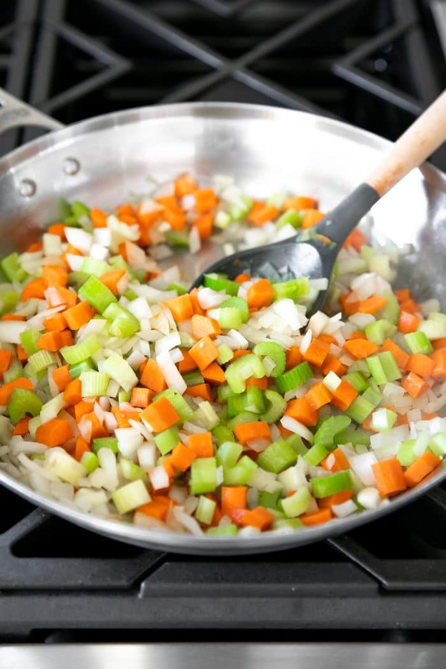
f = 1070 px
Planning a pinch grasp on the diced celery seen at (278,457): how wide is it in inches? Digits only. 0.6
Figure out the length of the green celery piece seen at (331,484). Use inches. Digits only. 0.7
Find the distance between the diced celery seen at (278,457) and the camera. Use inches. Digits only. 20.1
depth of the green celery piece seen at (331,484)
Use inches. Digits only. 19.4
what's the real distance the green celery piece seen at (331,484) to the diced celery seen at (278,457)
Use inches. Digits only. 1.2
